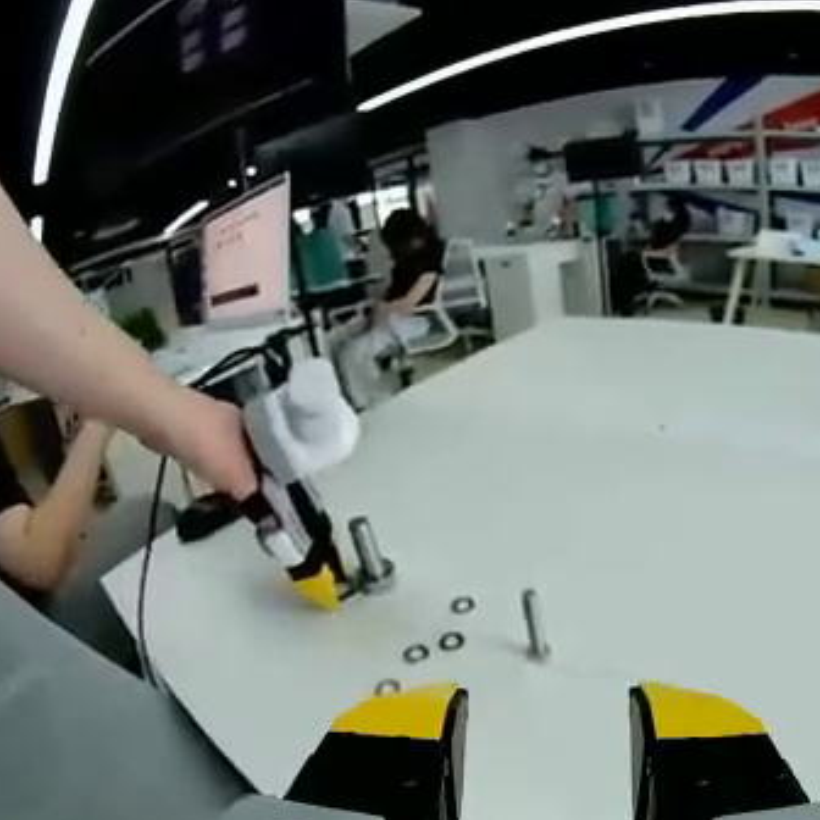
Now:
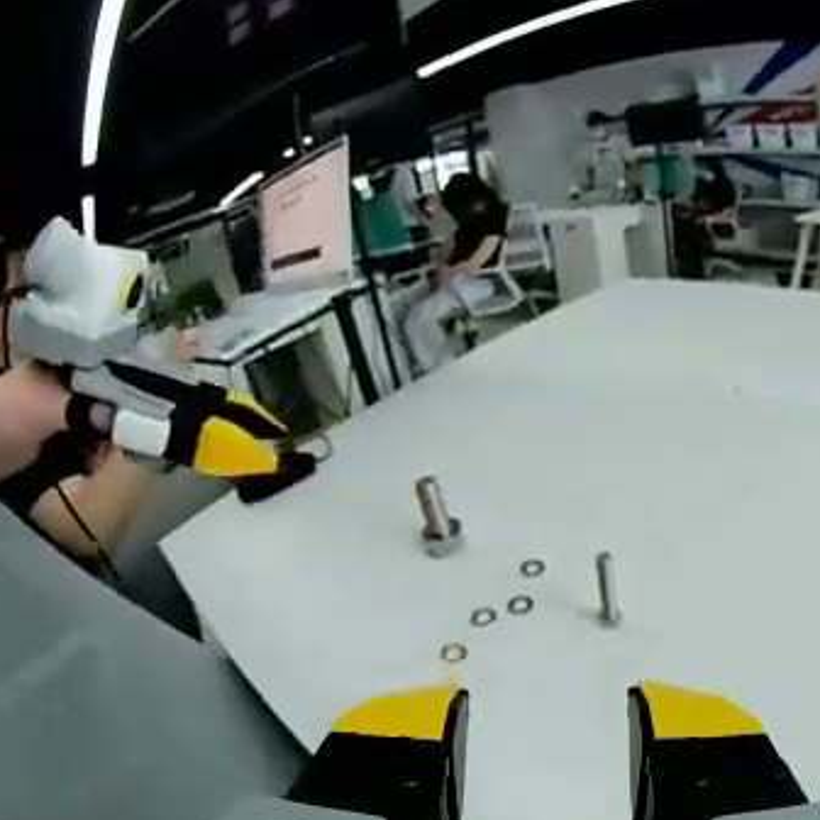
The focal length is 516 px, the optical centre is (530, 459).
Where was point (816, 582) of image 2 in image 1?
[741, 611]
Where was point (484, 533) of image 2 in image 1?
[414, 571]
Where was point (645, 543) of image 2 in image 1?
[572, 578]
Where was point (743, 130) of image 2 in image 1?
[680, 166]
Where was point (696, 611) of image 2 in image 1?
[623, 643]
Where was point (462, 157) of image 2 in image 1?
[402, 192]
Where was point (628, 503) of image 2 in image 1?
[555, 541]
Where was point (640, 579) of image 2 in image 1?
[569, 611]
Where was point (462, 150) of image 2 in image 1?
[403, 184]
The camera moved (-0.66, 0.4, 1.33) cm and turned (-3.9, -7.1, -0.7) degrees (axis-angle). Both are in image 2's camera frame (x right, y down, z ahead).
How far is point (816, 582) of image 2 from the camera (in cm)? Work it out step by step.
Same point in image 1: (741, 611)
Lens distortion: too large to triangulate
Estimated depth ≈ 32.5 cm
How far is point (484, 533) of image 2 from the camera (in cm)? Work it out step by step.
Same point in image 1: (414, 571)
Lens distortion: small
Without the rotation = (414, 571) rotated by (3.9, 7.1, 0.7) degrees = (480, 532)
Shift in x = 480 - 484 = -4 px, too small to triangulate
Estimated depth ≈ 45.2 cm
